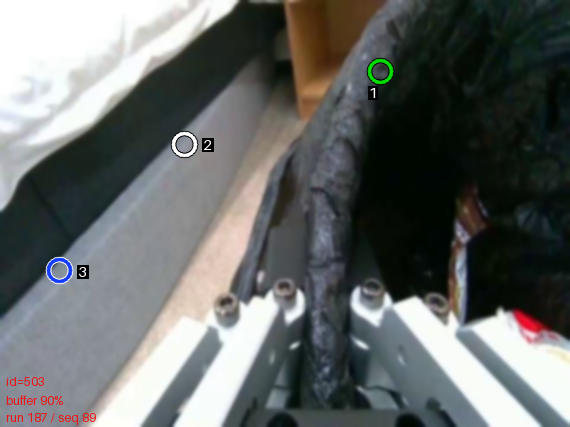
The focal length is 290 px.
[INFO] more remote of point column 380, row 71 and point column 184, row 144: Point column 184, row 144
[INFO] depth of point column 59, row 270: 0.432 m
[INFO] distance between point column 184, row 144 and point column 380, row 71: 0.586 m
